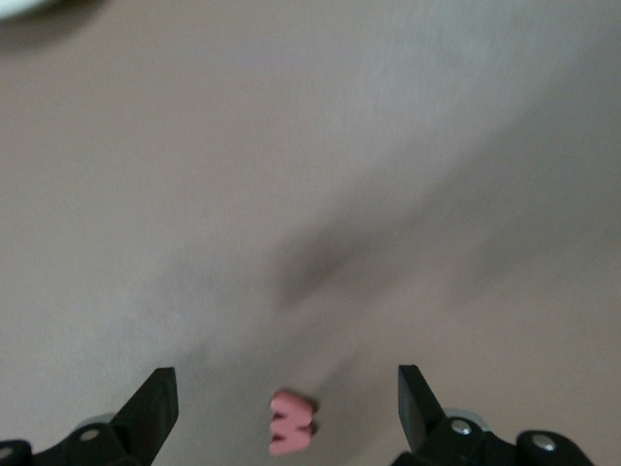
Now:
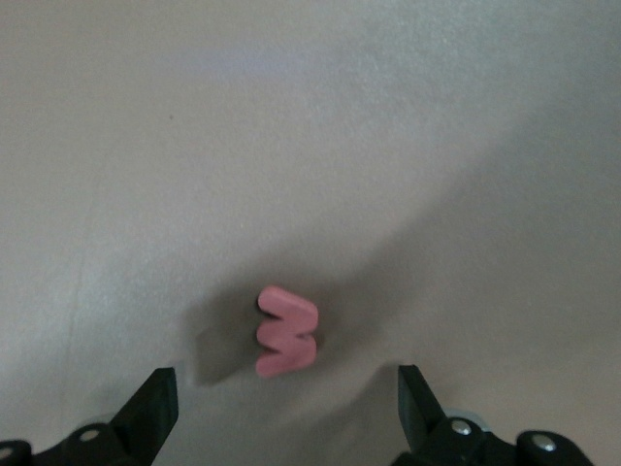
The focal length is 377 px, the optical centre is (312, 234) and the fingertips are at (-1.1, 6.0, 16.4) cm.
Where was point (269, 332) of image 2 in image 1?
[278, 426]
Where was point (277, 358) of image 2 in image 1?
[284, 443]
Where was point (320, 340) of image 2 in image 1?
[316, 428]
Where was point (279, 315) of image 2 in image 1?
[285, 414]
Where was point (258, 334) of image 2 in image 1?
[270, 428]
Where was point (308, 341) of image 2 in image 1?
[305, 431]
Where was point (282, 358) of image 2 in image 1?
[287, 444]
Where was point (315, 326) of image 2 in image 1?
[311, 420]
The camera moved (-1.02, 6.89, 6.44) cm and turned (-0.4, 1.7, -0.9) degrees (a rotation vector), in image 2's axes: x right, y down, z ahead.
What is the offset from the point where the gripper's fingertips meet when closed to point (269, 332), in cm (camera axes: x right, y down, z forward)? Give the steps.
In image 1: (278, 426)
Lens distortion: small
Without the rotation = (278, 426) rotated by (0.4, -1.7, 0.9) degrees = (264, 423)
Disparity in y = 423 - 332 = 91 px
Pixels from centre = 423 - 234 = 189 px
Depth = (focal length * move down - pixels from centre * move ahead) / disparity = (377 * 6.89 - 189 * 6.44) / 91 = (2597.53 - 1217.16) / 91 = 1380.37 / 91 = 15.2 cm
Right of the camera = (x - centre x) * depth / focal length = (269 - 312) * 15.2 / 377 = -1.7 cm
Down from the camera = (y - centre y) * depth / focal length = (332 - 234) * 15.2 / 377 = 4.0 cm
From the fingertips = (right, down, depth) - fingertips = (-1.7, 4.0, 15.2) - (-1.1, 6.0, 16.4) = (-0.6, -2.0, -1.2) cm
Between the fingers? no
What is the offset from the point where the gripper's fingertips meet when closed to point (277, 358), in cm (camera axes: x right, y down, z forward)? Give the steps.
In image 1: (284, 443)
Lens distortion: small
Without the rotation = (284, 443) rotated by (0.4, -1.7, 0.9) degrees = (270, 440)
Disparity in y = 440 - 358 = 82 px
Pixels from centre = 440 - 234 = 206 px
Depth = (focal length * move down - pixels from centre * move ahead) / disparity = (377 * 6.89 - 206 * 6.44) / 82 = (2597.53 - 1326.64) / 82 = 1270.89 / 82 = 15.5 cm
Right of the camera = (x - centre x) * depth / focal length = (277 - 312) * 15.5 / 377 = -1.4 cm
Down from the camera = (y - centre y) * depth / focal length = (358 - 234) * 15.5 / 377 = 5.1 cm
From the fingertips = (right, down, depth) - fingertips = (-1.4, 5.1, 15.5) - (-1.1, 6.0, 16.4) = (-0.3, -0.9, -0.9) cm
Between the fingers? yes
